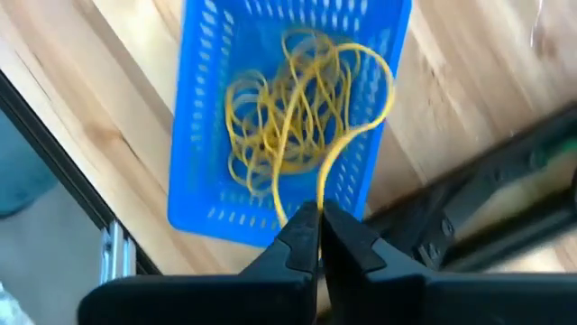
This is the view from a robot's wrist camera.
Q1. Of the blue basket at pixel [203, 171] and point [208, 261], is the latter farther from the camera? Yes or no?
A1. Yes

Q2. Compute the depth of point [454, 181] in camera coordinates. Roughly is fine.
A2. The depth is 0.20 m.

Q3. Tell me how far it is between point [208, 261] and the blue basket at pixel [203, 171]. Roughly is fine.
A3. Around 0.10 m, point to point.

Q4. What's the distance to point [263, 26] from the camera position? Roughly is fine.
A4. About 0.20 m.

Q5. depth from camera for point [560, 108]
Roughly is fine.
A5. Roughly 0.20 m.

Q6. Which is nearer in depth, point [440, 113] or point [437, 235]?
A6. Point [437, 235] is closest.

